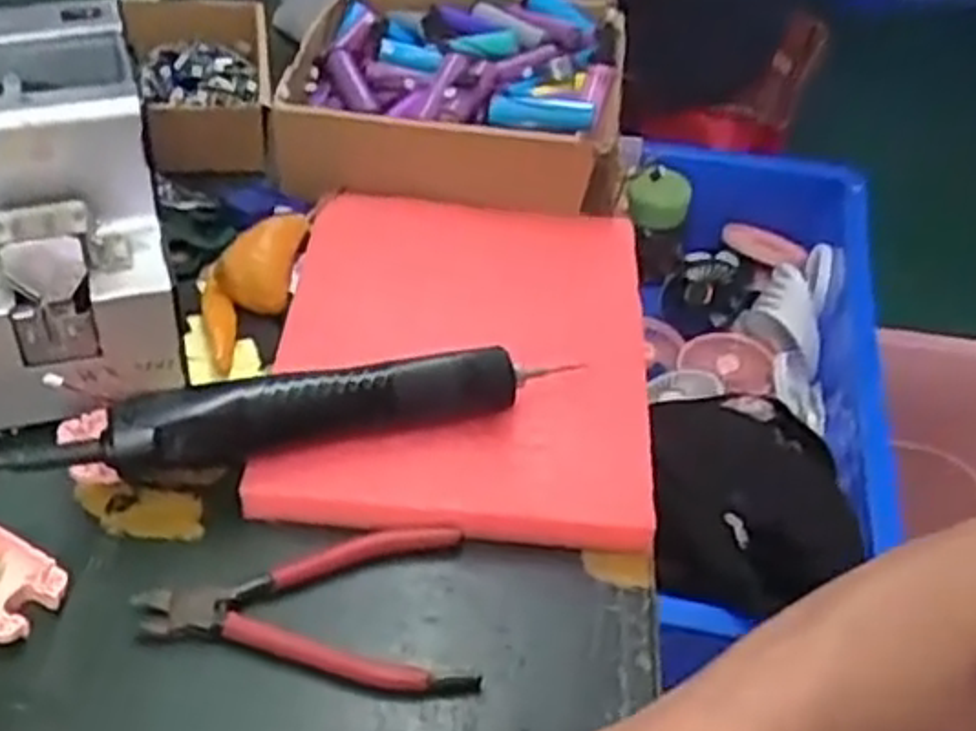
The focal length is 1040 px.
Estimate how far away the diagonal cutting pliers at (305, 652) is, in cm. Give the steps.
Edges: (132, 602), (479, 689)
Real span across the line of sight ≈ 15.8 cm
Span in the image = √((479 - 132)² + (689 - 602)²) = 358 px
Depth = focal length × real span / span in the image = 1040 × 15.8 / 358 = 45.9 cm
